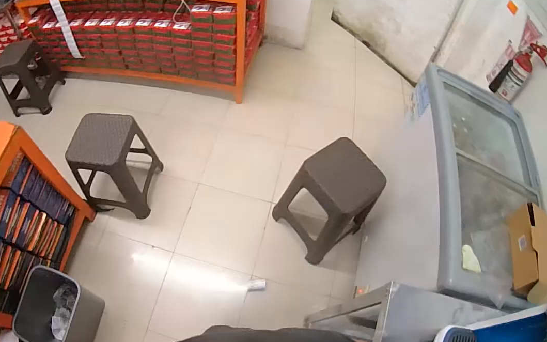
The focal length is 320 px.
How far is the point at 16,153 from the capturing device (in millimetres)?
844

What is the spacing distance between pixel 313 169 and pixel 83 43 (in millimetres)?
1643

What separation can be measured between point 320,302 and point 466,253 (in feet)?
2.814

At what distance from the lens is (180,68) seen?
180.4cm

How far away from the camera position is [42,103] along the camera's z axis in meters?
1.809

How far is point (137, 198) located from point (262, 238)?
66.4 centimetres

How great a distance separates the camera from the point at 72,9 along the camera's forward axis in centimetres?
165.0

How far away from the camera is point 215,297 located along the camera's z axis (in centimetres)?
141.6

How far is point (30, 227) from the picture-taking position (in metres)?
0.981

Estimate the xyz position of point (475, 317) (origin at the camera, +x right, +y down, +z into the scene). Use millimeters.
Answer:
(541, 334, 625)

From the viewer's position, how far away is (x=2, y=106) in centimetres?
179.7

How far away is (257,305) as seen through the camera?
1.411 metres

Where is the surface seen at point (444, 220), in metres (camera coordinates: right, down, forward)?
(0.508, 0.121, 0.824)

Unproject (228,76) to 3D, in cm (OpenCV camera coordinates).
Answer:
(-24.6, -56.8, 181.3)

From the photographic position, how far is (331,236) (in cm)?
129.5

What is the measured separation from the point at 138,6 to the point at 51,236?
4.594 feet
